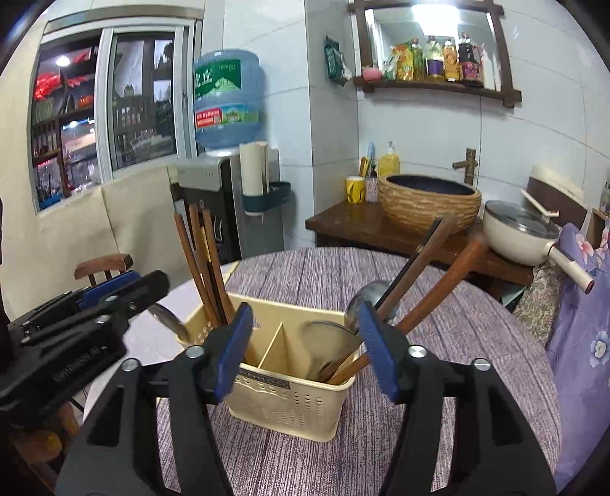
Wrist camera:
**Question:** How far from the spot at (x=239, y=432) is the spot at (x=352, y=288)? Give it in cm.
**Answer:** 33.8 centimeters

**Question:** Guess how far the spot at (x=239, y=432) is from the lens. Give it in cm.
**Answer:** 20.5 centimeters

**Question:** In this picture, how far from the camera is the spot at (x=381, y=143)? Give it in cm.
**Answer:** 98.7 centimeters

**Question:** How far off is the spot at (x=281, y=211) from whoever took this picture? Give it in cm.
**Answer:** 97.4 centimeters

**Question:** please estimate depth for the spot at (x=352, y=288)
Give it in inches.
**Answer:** 18.2 inches

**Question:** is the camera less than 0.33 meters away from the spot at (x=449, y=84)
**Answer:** no

